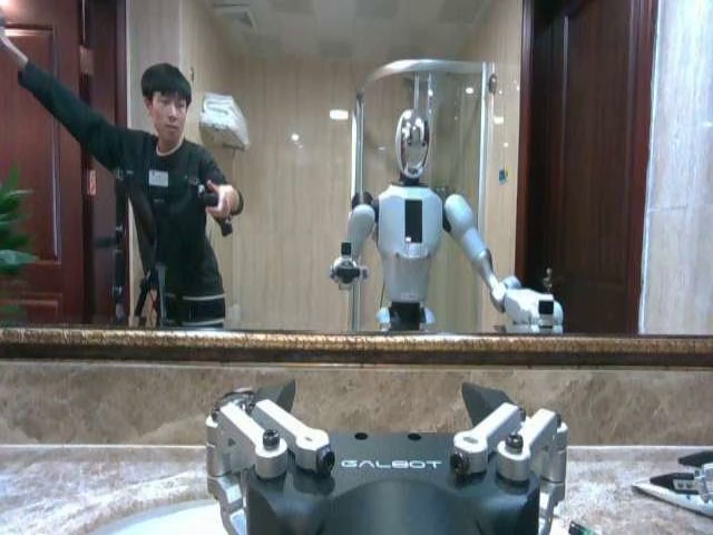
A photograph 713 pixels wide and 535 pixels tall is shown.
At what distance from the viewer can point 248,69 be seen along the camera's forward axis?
2962 mm

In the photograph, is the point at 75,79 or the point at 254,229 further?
the point at 254,229

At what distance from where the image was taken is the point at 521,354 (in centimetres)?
75.2

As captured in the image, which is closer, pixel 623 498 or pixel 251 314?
pixel 623 498

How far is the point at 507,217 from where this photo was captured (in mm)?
2168

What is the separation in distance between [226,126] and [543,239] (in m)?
2.10

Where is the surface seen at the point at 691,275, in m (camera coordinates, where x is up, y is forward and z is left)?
(-0.009, 1.046, -0.946)

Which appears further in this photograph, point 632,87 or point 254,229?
point 254,229

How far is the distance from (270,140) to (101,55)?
1192mm

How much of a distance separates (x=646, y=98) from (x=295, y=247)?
89.92 inches

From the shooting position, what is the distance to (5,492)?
1.915 feet

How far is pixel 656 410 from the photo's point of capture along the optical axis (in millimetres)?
768

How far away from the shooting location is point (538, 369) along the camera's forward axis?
2.491 ft

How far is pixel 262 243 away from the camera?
114.29 inches

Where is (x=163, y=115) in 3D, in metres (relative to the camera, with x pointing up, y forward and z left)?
(0.489, 1.505, 0.836)

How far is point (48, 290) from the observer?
1.90 m

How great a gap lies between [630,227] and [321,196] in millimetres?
2164
